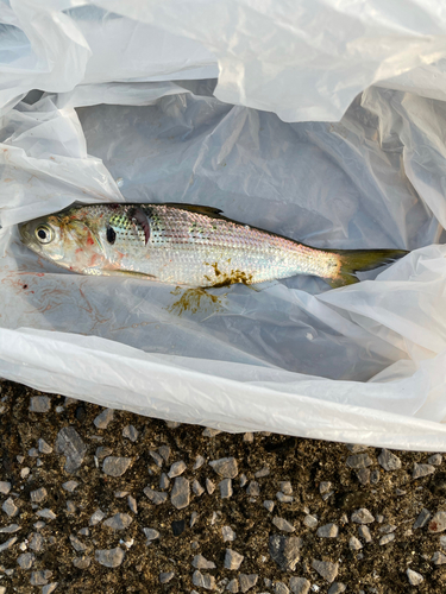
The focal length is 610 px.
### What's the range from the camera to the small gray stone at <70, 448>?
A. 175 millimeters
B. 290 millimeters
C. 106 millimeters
B

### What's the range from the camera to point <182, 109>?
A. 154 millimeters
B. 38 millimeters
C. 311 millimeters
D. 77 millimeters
C

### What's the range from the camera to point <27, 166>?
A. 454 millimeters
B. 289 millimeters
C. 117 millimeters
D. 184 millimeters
B

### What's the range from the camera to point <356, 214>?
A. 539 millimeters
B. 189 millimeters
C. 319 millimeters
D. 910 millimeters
C

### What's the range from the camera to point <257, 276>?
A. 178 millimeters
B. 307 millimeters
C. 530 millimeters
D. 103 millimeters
B

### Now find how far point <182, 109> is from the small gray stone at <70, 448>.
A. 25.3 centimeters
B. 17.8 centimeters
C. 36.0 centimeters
B

